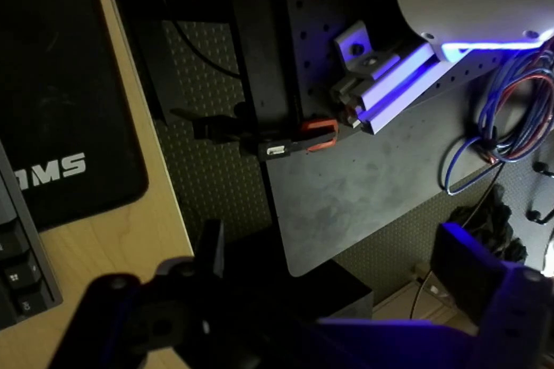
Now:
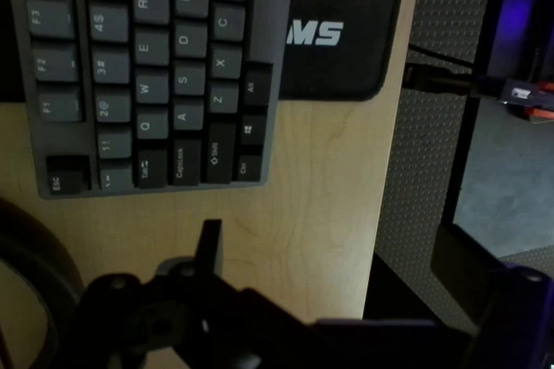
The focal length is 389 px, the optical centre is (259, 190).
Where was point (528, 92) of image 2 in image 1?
[282, 147]
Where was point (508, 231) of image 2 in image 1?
[336, 232]
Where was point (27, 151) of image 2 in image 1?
out of view
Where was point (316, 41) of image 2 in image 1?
[63, 174]
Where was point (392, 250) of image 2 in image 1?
hidden
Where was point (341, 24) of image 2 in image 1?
[82, 154]
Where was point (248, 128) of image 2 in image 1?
[14, 276]
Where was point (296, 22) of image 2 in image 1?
[36, 167]
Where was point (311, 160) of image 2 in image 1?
[109, 260]
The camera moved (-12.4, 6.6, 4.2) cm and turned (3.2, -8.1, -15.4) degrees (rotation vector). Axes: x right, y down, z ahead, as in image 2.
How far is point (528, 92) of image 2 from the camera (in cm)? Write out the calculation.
In image 1: (282, 147)
Lens distortion: small
Without the rotation = (282, 147) rotated by (-3.2, 8.1, 15.4) degrees = (345, 183)
Shift in x = 345 - 528 = -183 px
Pixels from centre = 345 - 259 = 86 px
Depth = (focal length * move right - pixels from centre * move ahead) / shift = (389 * (-12.4) - 86 * 4.2) / (-183) = (-4823.6 - 361.2) / (-183) = -5184.8 / (-183) = 28.3 cm
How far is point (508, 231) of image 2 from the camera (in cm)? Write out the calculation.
In image 1: (336, 232)
Lens distortion: small
Without the rotation = (336, 232) rotated by (-3.2, 8.1, 15.4) degrees = (378, 283)
Shift in x = 378 - 508 = -130 px
Pixels from centre = 378 - 259 = 119 px
Depth = (focal length * move right - pixels from centre * move ahead) / shift = (389 * (-12.4) - 119 * 4.2) / (-130) = (-4823.6 - 499.8) / (-130) = -5323.4 / (-130) = 40.9 cm
